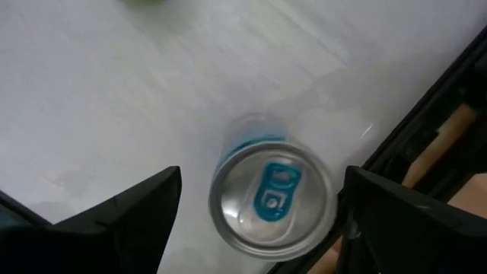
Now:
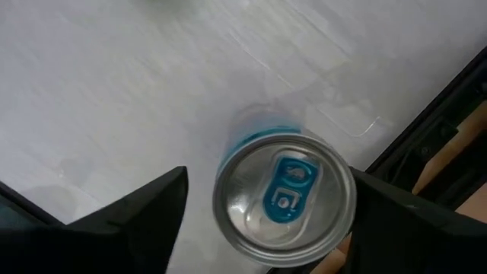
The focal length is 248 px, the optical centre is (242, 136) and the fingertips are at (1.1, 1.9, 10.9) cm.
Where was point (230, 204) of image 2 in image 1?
[225, 206]
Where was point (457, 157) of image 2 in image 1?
[441, 158]
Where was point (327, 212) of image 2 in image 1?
[311, 211]
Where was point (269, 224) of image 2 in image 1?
[260, 223]
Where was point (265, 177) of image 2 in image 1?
[255, 181]
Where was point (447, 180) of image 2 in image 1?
[432, 180]
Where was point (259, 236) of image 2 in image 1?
[251, 234]
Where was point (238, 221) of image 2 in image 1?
[232, 221]
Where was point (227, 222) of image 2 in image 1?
[223, 223]
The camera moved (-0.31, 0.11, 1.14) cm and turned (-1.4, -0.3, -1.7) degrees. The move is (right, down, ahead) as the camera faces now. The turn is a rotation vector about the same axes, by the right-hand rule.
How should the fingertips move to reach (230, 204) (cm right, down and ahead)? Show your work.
In image 1: (225, 206)
Lens distortion: small
Corrected for the turn = (225, 206) rotated by (1.4, 0.3, 1.7) degrees = (224, 199)
Parallax in x = 224 − 230 = -6 px, too small to triangulate
Estimated depth ≈ 9.2 cm
Right of the camera = (x − centre x) × depth / focal length = (230 − 242) × 9.2 / 248 = -0.4 cm
Down from the camera = (y − centre y) × depth / focal length = (204 − 136) × 9.2 / 248 = 2.5 cm
From the fingertips = (right, down, depth) − fingertips = (-0.4, 2.5, 9.2) − (1.1, 1.9, 10.9) = (-1.5, 0.6, -1.7) cm
Is that point where the fingertips would close? yes
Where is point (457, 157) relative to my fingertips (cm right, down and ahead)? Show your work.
In image 1: (441, 158)
Lens distortion: small
Corrected for the turn = (441, 158) rotated by (1.4, 0.3, 1.7) degrees = (442, 158)
Parallax in x = 442 − 457 = -15 px
Pixels from centre = 442 − 242 = 200 px
Depth = (focal length × move right − pixels from centre × move ahead) / parallax = (248 × (-0.31) − 200 × 1.14) / (-15) = (-76.88 − 228) / (-15) = -304.88 / (-15) = 20.3 cm
Right of the camera ≈ 17.9 cm
Down from the camera ≈ 1.7 cm
From the fingertips = (right, down, depth) − fingertips = (17.9, 1.7, 20.3) − (1.1, 1.9, 10.9) = (16.8, -0.2, 9.4) cm
Is that point where the fingertips would close? no
